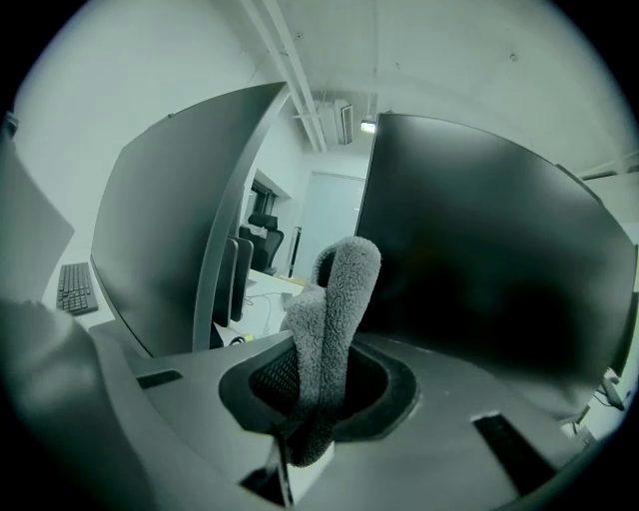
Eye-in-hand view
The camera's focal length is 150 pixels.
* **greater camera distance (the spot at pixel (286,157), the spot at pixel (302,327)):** the spot at pixel (286,157)
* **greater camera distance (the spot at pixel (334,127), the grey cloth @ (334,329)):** the spot at pixel (334,127)
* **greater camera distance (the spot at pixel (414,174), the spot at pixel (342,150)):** the spot at pixel (342,150)
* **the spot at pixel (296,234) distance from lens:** 2.47 m
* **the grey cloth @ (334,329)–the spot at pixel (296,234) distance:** 2.46 m
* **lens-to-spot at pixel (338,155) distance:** 2.58 m
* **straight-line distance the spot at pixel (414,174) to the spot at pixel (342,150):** 3.15 m
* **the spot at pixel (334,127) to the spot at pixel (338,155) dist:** 0.54 m
